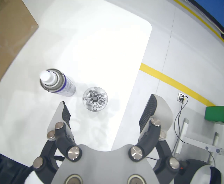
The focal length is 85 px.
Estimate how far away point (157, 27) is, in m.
1.16
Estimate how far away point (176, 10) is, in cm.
132.4
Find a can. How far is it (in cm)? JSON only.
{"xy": [57, 83], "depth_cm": 14.1}
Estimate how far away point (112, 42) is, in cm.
27.3
